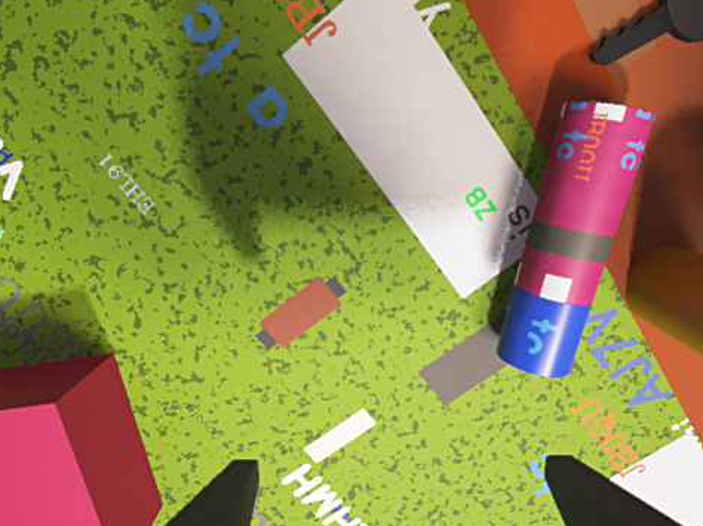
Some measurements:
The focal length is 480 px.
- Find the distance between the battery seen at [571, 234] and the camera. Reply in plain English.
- Roughly 5 in from the viewpoint.
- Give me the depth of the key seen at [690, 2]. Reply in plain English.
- The key seen at [690, 2] sits about 5 in away.
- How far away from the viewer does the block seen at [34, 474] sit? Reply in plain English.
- Estimated at 5 in.
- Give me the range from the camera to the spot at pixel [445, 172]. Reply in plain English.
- I'd estimate 5 in.
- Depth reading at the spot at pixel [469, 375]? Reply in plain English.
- That's 6 in.
